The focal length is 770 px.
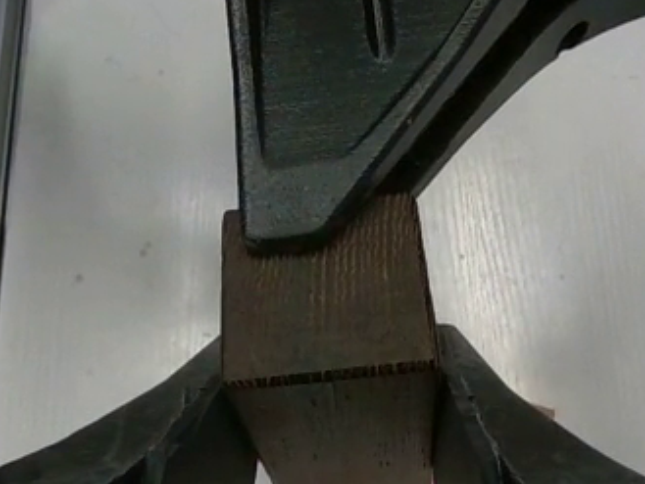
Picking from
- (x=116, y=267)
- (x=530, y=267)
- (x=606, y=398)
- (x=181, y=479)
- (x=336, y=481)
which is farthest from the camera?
(x=116, y=267)

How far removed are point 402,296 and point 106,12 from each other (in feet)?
1.502

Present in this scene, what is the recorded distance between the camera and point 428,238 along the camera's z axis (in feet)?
1.408

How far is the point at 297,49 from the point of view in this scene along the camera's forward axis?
0.123m

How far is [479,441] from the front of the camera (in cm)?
8.7

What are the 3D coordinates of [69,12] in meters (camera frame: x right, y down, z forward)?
(-0.165, -0.150, 0.515)

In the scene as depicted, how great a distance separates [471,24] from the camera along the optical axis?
11.7 centimetres

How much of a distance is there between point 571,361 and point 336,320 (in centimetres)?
31.9

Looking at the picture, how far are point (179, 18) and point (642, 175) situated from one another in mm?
303

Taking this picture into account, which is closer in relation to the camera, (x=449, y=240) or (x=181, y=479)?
(x=181, y=479)

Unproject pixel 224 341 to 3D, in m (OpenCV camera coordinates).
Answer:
(-0.014, 0.014, 0.109)

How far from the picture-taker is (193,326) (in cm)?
42.8

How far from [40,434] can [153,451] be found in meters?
0.365

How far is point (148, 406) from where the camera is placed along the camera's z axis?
10.2 centimetres

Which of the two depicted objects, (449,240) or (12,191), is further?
(12,191)

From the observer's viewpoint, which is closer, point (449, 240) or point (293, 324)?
point (293, 324)

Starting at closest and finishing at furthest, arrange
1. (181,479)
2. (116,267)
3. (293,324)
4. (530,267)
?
(181,479) → (293,324) → (530,267) → (116,267)

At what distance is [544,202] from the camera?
0.429 meters

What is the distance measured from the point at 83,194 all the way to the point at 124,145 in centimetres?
3.8

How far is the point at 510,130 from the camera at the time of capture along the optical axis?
44.8cm

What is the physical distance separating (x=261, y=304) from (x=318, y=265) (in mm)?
10

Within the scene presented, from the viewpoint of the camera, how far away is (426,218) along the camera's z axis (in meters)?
0.434

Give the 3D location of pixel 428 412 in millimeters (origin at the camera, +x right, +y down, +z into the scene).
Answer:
(16, 26, 116)
